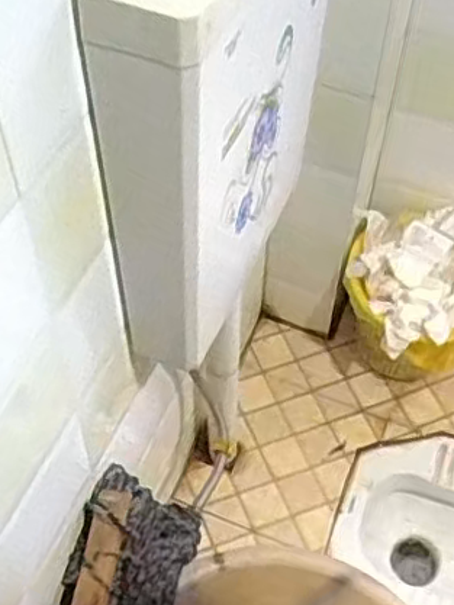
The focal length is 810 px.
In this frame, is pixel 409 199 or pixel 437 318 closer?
pixel 437 318

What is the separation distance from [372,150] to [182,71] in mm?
796

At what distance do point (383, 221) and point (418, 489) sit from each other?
47.5 centimetres

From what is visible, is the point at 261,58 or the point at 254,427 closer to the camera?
the point at 261,58

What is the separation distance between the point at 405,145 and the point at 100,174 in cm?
73.5

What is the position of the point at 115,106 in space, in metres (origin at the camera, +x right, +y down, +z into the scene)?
(-0.087, -0.153, 0.642)

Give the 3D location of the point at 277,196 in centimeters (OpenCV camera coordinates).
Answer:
(8.2, -16.9, 130.7)

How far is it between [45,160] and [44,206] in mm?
57

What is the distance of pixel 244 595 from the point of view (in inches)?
46.44

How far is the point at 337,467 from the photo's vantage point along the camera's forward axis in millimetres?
1405

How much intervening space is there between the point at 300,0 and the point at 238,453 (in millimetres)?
804

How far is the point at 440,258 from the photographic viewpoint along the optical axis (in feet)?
4.402

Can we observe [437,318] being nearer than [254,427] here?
Yes

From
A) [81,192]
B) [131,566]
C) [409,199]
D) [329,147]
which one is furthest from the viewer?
[409,199]

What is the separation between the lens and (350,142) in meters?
1.208

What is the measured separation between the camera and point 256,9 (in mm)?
695

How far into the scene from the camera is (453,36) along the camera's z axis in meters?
1.257

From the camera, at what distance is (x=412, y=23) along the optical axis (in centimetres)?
124.1

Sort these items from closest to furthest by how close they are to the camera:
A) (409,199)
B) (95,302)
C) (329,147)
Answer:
(95,302) < (329,147) < (409,199)

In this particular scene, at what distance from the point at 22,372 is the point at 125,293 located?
189 millimetres

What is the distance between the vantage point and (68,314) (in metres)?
0.859

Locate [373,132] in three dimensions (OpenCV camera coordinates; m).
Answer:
(0.232, -0.268, 1.292)

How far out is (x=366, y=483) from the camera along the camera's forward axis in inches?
55.11
